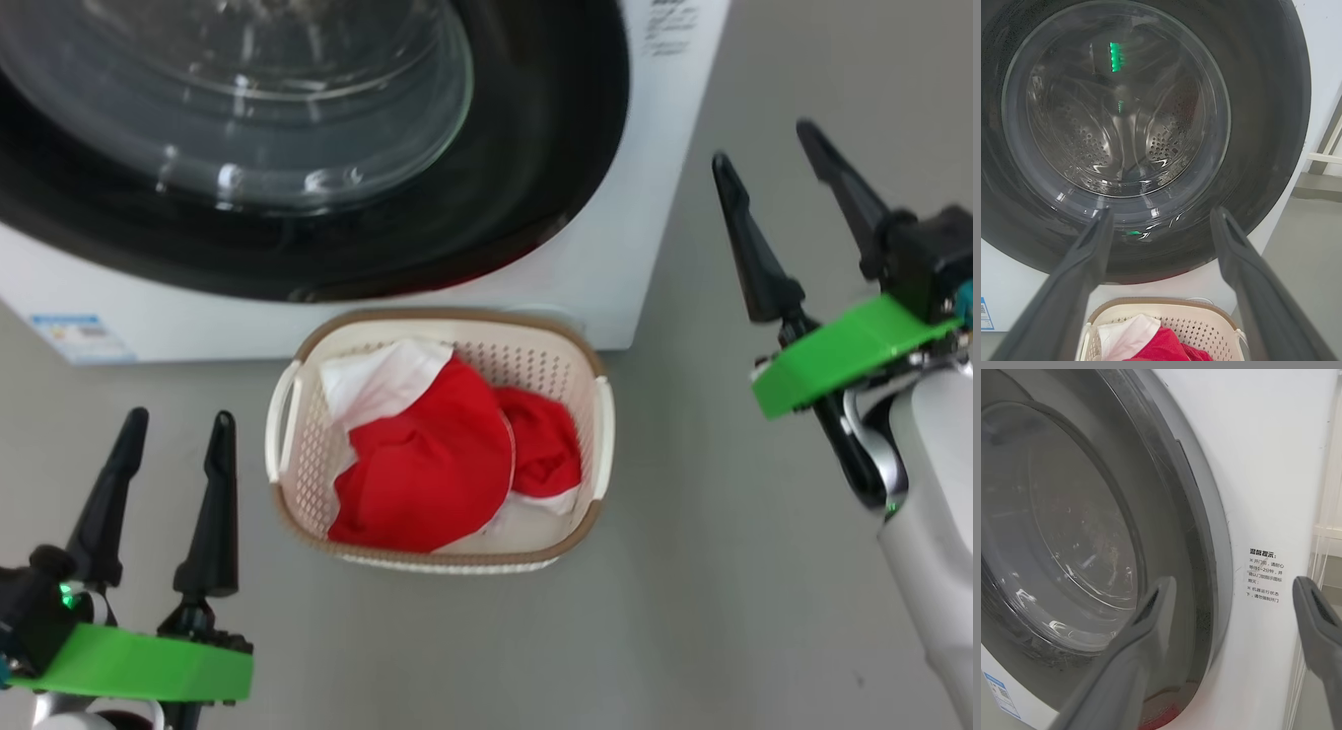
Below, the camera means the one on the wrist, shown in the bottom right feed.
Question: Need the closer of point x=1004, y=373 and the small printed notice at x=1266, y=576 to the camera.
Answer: The small printed notice at x=1266, y=576

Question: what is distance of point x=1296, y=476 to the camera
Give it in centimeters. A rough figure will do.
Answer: About 19 cm

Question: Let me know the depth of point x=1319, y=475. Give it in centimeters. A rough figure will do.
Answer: About 18 cm

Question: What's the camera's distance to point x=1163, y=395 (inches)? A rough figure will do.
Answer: About 8 in

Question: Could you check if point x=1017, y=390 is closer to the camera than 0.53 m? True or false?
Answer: True

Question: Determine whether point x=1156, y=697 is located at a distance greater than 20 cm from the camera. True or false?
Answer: True

